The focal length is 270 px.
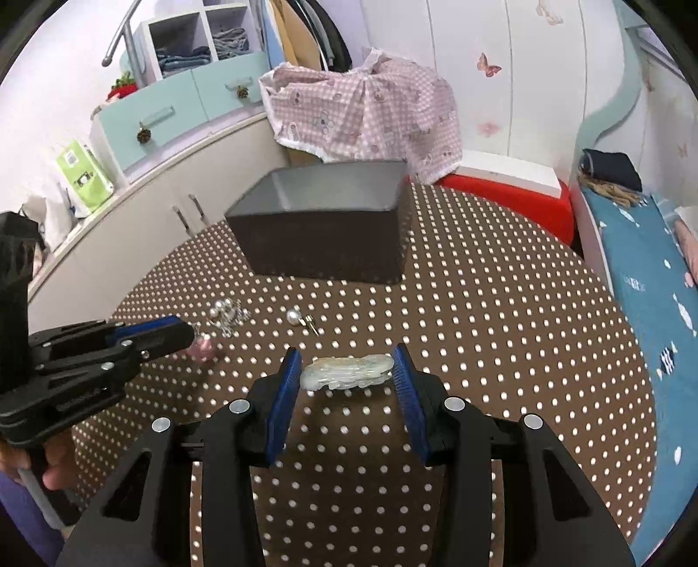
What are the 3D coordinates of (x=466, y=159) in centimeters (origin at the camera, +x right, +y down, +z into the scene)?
(59.3, -63.4, 110.4)

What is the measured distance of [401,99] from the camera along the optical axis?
29.29 inches

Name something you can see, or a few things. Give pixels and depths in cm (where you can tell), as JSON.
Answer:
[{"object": "charm", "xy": [203, 346], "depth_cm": 19.3}, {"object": "pale green jade pendant", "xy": [347, 370], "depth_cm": 11.3}, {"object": "bed", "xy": [632, 271]}]

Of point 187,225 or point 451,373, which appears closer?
point 451,373

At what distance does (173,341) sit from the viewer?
14.1 centimetres

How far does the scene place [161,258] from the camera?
71.1cm

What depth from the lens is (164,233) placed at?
27.49 inches

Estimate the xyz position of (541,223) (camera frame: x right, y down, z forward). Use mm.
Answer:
(898, -303, 961)

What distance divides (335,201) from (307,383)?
12.1cm

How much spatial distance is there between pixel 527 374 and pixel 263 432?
15.5 cm

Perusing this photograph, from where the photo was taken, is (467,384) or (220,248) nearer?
(467,384)

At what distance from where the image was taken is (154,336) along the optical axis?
13.0cm

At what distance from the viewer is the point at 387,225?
0.559ft

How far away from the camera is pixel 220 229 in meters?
0.337

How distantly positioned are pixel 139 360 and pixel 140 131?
0.877m

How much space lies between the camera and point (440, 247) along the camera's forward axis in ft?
0.763

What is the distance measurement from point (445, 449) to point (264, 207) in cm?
19.6
